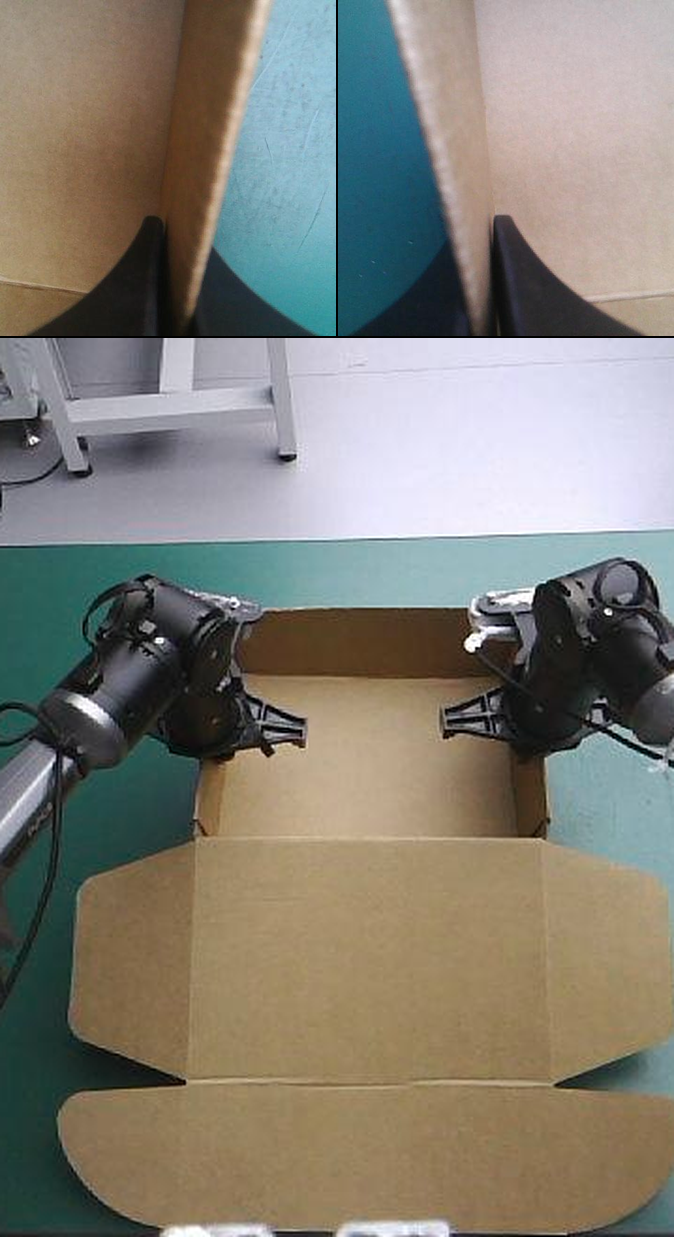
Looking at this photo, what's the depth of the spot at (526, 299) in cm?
It's about 7.1 centimeters away.
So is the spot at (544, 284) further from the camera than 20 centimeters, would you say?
No.
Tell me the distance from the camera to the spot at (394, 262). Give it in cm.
It's roughly 23.5 centimeters from the lens.
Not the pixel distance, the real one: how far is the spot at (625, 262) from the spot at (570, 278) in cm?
It comes to 3.7 centimeters.
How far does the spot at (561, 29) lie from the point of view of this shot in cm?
The spot at (561, 29) sits about 21.3 centimeters away.
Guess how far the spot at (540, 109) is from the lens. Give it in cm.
It's 22.1 centimeters away.
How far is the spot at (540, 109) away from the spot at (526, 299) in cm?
It comes to 16.3 centimeters.
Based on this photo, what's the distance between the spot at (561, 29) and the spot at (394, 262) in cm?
Straight line: 18.6 centimeters.
